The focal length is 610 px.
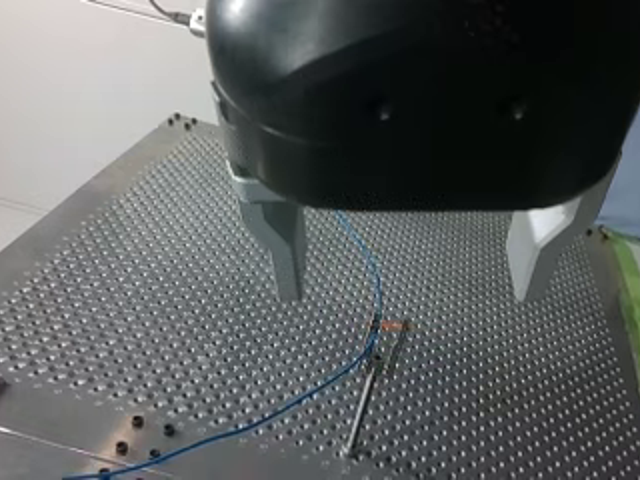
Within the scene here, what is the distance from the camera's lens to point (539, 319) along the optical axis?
810 mm

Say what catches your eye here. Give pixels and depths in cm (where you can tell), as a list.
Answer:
- small orange clip [395, 327]
- thin post [363, 407]: 54.8 cm

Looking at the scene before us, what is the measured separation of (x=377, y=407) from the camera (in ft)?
2.076

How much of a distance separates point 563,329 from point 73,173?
4.944ft

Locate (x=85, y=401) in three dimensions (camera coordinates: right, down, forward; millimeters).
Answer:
(-219, 151, 584)

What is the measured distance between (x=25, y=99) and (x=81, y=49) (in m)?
0.250

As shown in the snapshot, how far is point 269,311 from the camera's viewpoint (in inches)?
28.96

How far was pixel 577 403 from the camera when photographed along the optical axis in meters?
0.686

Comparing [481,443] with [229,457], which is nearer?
[229,457]

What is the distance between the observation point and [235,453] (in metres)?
0.560

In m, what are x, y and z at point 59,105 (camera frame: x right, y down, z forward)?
(-0.708, -0.367, 1.733)

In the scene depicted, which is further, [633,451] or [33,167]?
[33,167]

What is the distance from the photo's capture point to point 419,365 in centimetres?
69.6

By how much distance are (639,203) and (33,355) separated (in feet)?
3.474

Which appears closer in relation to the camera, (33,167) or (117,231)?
(117,231)

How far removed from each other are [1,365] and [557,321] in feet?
2.180

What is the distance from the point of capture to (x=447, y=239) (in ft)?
3.118

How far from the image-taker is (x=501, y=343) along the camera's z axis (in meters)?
0.755
